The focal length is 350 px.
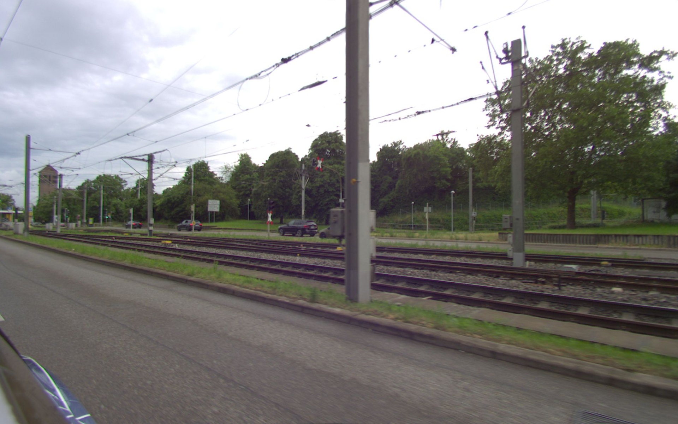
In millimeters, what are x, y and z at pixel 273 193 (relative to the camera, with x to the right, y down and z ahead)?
(-9322, -2555, 54505)

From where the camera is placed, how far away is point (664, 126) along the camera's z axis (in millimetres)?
29658

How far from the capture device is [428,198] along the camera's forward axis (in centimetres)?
5985

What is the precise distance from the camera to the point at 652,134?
85.5ft

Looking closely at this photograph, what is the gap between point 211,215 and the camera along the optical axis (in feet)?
199

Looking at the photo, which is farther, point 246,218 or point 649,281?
point 246,218

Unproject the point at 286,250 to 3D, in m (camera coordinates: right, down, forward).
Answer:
(-2.47, 2.03, 18.51)

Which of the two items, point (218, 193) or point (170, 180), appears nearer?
point (170, 180)

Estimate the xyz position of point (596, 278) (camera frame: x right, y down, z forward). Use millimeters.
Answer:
(7144, 1795, 9581)

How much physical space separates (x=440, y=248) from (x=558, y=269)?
8263 millimetres

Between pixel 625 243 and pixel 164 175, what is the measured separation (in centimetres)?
3703

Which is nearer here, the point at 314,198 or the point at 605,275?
the point at 605,275

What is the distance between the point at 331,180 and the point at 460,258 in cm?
3891

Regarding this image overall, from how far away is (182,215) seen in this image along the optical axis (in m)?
62.2

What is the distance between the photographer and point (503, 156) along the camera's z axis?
34.4m

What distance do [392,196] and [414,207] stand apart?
4.06 metres

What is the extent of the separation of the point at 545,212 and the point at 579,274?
56775 mm

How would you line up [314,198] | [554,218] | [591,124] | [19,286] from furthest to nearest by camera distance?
[554,218] > [314,198] > [591,124] > [19,286]

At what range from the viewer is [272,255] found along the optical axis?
16915 millimetres

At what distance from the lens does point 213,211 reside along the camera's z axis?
55918 mm

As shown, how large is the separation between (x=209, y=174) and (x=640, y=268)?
77.5m

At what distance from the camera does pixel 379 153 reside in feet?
214

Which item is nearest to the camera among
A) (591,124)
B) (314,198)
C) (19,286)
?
(19,286)
